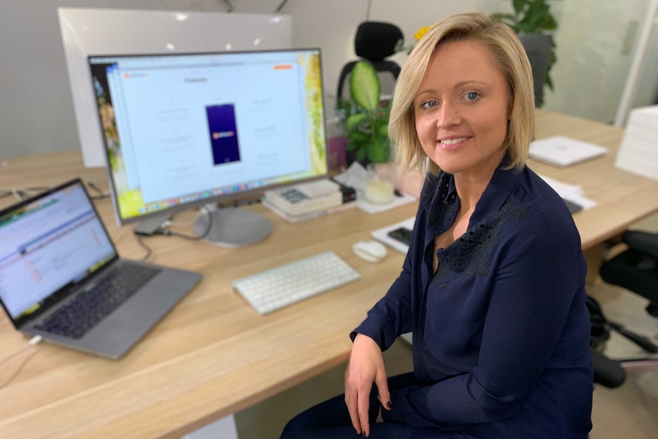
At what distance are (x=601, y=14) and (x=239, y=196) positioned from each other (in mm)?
4343

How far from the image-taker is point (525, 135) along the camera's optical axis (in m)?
0.71

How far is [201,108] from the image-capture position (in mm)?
1143

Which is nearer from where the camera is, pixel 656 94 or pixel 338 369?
pixel 338 369

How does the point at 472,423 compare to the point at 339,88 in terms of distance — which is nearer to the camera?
the point at 472,423

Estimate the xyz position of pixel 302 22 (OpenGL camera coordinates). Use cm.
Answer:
(-17, 128, -296)

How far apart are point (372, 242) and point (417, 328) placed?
0.35 metres

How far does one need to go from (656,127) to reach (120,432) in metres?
1.94

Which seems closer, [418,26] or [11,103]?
[11,103]

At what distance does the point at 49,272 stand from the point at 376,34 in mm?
1957

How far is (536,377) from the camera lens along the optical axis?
73 cm

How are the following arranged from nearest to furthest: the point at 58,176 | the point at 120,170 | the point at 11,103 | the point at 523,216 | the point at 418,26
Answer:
1. the point at 523,216
2. the point at 120,170
3. the point at 58,176
4. the point at 11,103
5. the point at 418,26

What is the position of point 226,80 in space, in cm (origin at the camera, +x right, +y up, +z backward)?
(-26, 35, -116)

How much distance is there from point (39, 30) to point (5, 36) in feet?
0.47

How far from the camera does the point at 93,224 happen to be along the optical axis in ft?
3.43

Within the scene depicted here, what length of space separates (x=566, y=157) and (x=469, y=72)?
4.73ft

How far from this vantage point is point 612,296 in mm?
2320

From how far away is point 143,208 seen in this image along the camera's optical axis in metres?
1.12

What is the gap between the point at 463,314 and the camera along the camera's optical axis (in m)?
0.77

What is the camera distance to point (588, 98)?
4.51 m

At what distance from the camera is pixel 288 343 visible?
90 centimetres

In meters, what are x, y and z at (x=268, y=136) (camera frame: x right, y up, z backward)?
(-0.17, 0.23, -1.25)

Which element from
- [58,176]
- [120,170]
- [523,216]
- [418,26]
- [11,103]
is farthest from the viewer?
[418,26]
